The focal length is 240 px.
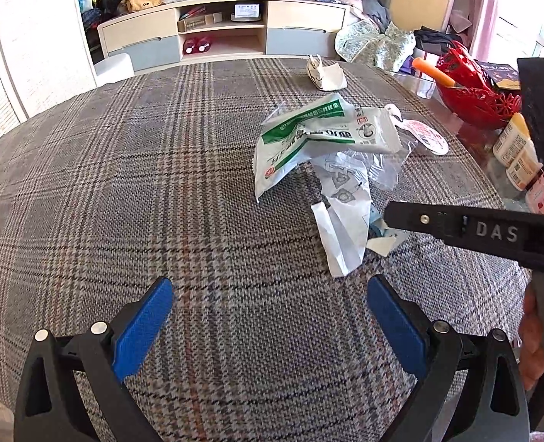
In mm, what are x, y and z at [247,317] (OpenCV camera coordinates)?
(-15, 61, 141)

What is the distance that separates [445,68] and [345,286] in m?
0.488

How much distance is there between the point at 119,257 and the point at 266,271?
11.3 cm

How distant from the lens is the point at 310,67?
294 mm

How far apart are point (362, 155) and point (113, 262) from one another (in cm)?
21.1

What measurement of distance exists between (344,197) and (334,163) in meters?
0.028

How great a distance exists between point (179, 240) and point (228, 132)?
13.0 centimetres

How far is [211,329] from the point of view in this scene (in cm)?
13.5

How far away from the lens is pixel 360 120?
14.8cm

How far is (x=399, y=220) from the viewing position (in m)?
0.143

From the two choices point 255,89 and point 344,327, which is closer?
point 344,327

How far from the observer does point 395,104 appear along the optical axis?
305 mm

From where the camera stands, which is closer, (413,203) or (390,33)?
(413,203)

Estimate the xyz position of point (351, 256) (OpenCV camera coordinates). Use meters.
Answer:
(0.055, 0.025, 0.157)

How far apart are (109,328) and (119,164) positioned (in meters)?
0.198

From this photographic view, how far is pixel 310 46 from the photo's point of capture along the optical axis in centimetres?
114.0

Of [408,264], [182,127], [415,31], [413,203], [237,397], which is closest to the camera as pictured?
[237,397]

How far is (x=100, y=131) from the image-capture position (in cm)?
23.7

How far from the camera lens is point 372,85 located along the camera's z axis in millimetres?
336

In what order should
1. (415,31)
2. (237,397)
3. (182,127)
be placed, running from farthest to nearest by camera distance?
(415,31) → (182,127) → (237,397)

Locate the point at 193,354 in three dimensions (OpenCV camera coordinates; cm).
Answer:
(-4.8, 8.3, 12.5)

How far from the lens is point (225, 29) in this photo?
1148 mm

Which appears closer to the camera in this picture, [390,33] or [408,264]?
[408,264]
